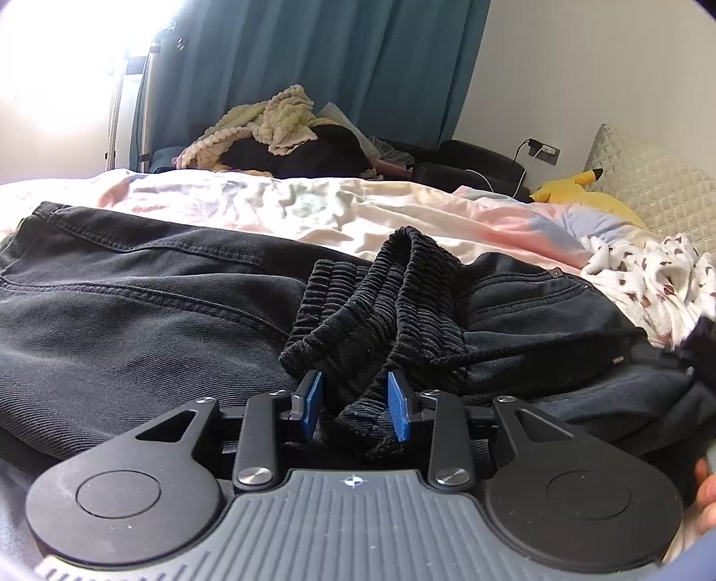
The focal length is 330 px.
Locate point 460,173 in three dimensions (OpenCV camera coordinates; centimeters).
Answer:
(39.9, -47.4, 114.9)

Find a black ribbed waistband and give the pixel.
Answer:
(385,304)

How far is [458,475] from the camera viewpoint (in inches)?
2.44

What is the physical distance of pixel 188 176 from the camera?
1.379ft

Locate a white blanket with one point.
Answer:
(649, 277)

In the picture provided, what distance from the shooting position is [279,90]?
128.1 cm

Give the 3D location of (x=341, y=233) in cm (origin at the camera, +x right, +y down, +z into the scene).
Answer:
(-1.4, -7.7, 38.8)

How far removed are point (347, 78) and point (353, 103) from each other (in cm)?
13.9

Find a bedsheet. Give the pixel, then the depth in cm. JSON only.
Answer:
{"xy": [340, 215], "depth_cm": 45.1}

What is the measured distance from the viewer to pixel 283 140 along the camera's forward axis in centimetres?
105.8

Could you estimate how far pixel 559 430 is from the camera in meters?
0.075

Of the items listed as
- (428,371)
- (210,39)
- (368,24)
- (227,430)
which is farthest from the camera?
(368,24)

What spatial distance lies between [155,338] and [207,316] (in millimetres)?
33

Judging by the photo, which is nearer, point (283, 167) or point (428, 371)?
point (428, 371)

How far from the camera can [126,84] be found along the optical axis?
32.93 inches

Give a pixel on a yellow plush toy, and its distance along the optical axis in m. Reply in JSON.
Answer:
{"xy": [577, 192], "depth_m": 0.832}

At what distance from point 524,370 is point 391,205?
38.2 centimetres

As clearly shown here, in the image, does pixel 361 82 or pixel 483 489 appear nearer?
pixel 483 489

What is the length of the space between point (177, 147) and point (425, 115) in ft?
4.388

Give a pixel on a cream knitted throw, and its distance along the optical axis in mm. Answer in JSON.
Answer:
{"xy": [269, 125], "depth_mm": 1058}

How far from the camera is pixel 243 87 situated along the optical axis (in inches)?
47.19

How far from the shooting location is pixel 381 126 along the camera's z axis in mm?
1617
